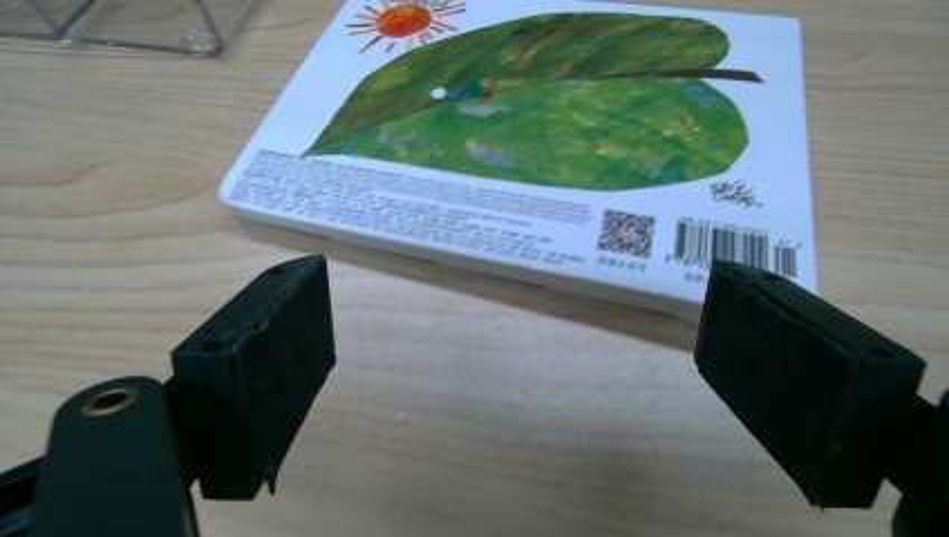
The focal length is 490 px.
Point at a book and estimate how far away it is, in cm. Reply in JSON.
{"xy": [551, 144], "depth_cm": 15.6}
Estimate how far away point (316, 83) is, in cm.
18.2
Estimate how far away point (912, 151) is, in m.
0.165
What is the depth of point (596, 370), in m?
0.133
